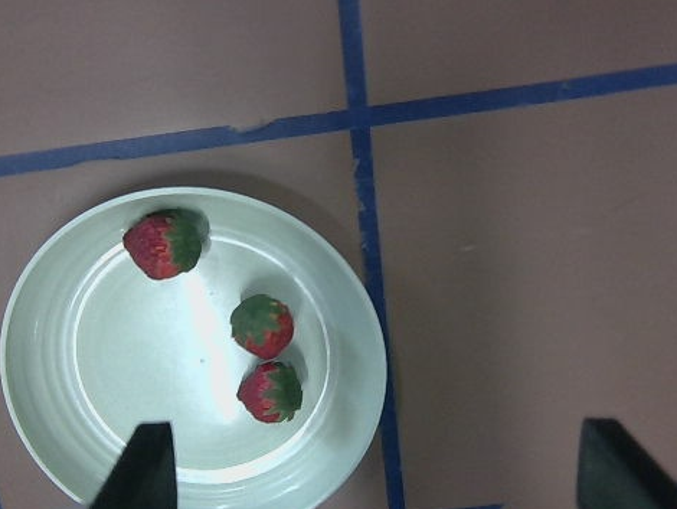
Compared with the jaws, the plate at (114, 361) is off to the left.
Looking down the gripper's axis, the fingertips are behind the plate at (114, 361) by 19.3cm.
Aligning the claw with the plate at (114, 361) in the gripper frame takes 13.0cm left and 5.0cm down.
